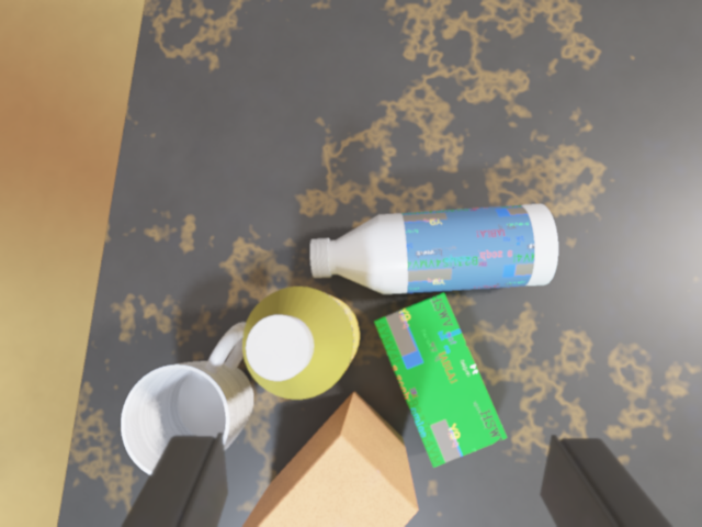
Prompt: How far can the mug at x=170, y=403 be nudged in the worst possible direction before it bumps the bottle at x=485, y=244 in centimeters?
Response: 6 cm.

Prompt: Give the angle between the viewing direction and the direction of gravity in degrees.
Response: 8°.

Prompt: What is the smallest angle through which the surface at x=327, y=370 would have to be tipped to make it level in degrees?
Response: 58°.

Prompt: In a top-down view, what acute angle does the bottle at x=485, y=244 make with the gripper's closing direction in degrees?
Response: 4°.

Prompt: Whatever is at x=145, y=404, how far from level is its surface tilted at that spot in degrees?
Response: 88°.

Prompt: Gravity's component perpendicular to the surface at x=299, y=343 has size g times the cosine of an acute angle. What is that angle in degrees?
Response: 0°.

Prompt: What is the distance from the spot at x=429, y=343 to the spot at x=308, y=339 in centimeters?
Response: 14 cm.

